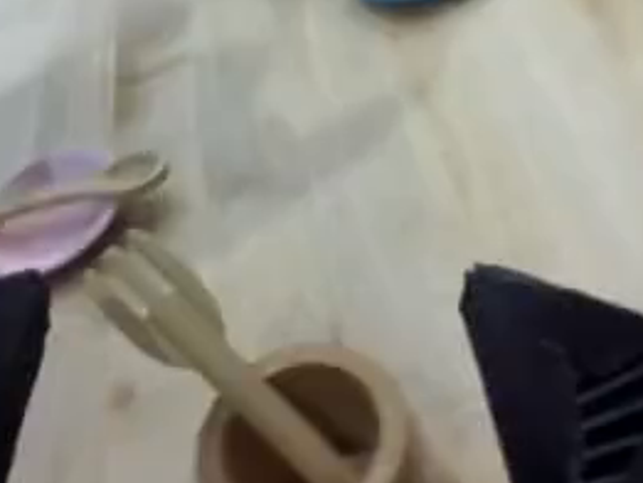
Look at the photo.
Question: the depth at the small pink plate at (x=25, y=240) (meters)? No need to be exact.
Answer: 0.40 meters

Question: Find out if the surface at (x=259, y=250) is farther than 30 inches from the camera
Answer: no

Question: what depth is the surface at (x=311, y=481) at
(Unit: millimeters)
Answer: 239 millimeters

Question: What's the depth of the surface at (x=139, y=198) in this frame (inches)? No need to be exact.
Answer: 16 inches

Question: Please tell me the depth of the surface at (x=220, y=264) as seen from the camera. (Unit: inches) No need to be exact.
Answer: 14 inches

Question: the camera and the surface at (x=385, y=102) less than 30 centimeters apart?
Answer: no

